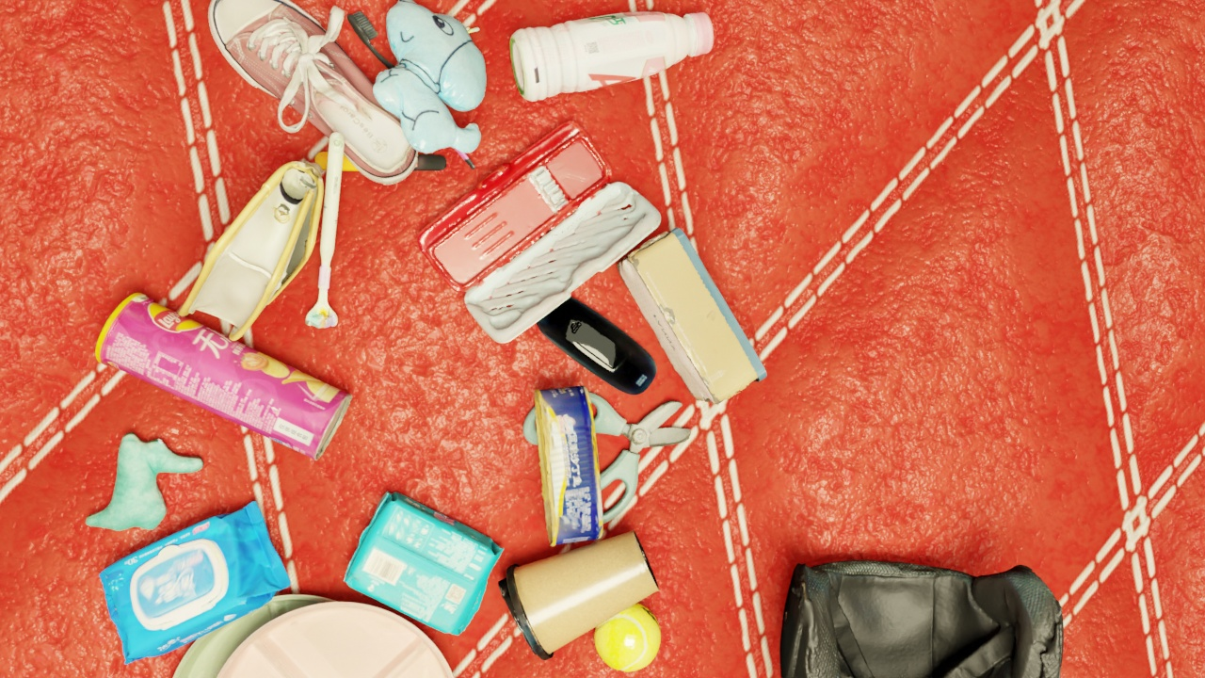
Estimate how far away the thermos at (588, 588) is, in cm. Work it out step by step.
Opposite edges: (515, 619), (646, 557)
Real size across the line of sight ~ 13.7 cm
Apparent size = sqrt((646 - 515)**2 + (619 - 557)**2) = 145 px
Focal length ~ 860 px
Depth = focal length * real size / apparent size = 860 * 13.7 / 145 = 81.3 cm
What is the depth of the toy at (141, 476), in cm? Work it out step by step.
Opposite edges: (159, 439), (118, 531)
Real size across the line of sight ~ 9.3 cm
Apparent size = sqrt((159 - 118)**2 + (531 - 439)**2) = 101 px
Depth = focal length * real size / apparent size = 860 * 9.3 / 101 = 79.2 cm
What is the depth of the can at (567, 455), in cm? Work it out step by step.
Opposite edges: (560, 387), (578, 541)
Real size across the line of sight ~ 14.6 cm
Apparent size = sqrt((578 - 560)**2 + (541 - 387)**2) = 155 px
Depth = focal length * real size / apparent size = 860 * 14.6 / 155 = 81.0 cm
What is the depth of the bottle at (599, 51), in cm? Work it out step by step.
Opposite edges: (512, 68), (713, 28)
Real size across the line of sight ~ 20.0 cm
Apparent size = sqrt((713 - 512)**2 + (68 - 28)**2) = 205 px
Depth = focal length * real size / apparent size = 860 * 20.0 / 205 = 83.9 cm
